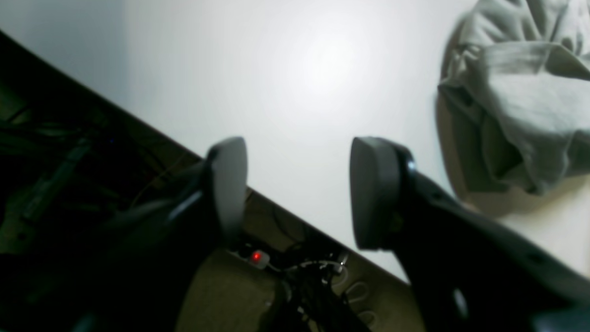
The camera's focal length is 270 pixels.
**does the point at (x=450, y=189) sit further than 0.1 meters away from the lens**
yes

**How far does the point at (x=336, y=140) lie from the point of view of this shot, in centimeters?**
approximately 19.3 centimeters

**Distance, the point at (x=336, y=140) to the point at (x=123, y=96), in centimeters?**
approximately 14.5 centimeters

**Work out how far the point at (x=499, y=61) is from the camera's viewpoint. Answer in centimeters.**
approximately 18.6 centimeters

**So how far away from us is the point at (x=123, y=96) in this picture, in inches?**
approximately 6.9 inches

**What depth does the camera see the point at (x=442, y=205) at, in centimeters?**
approximately 7.0 centimeters

